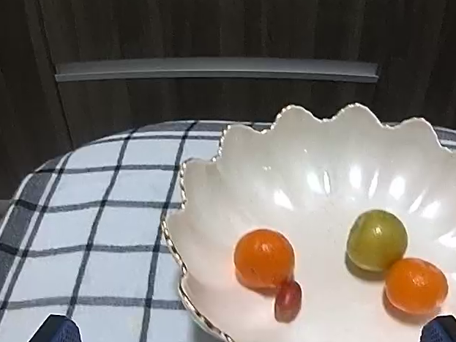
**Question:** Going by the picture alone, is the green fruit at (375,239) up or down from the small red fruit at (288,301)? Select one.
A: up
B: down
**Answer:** A

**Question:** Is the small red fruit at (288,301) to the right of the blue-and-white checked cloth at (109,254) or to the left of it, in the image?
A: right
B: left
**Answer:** A

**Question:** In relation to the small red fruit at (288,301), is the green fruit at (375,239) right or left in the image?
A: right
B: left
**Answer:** A

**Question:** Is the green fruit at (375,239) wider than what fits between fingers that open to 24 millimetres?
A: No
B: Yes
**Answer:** B

